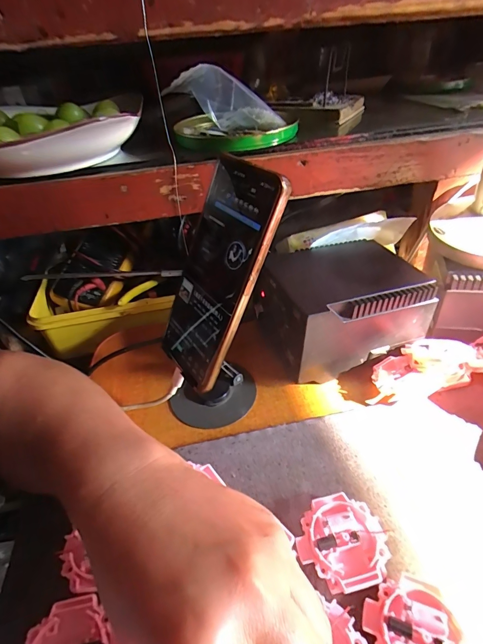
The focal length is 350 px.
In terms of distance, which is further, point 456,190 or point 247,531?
point 456,190

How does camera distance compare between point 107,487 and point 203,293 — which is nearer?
point 107,487

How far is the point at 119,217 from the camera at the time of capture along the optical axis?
1.138 ft

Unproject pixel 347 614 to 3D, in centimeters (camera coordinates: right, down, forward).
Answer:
(5.8, 16.2, 19.3)

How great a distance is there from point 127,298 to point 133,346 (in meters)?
0.108

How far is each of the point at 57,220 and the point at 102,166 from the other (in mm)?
70

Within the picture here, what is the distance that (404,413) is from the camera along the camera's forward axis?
11.88 inches

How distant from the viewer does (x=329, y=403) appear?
0.323 m

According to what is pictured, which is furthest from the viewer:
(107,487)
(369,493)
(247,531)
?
(369,493)

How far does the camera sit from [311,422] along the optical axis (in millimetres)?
301

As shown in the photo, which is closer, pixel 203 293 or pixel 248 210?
pixel 248 210

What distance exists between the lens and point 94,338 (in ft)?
1.519

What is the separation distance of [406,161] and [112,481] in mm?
402

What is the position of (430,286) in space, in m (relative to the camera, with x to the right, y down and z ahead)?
(0.172, -0.033, 0.317)

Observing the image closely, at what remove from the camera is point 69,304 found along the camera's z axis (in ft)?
1.579

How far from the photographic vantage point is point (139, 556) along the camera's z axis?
0.143 m

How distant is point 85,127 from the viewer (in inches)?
10.57

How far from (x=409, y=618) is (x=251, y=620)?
0.119 metres

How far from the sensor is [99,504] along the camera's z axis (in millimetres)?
170

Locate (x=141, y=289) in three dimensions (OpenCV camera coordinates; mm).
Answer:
(-135, -44, 471)

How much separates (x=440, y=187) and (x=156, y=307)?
36.6 centimetres

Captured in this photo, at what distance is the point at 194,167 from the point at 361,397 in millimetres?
269

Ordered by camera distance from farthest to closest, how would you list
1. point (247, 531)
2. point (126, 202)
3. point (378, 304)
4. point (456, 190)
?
1. point (456, 190)
2. point (126, 202)
3. point (378, 304)
4. point (247, 531)
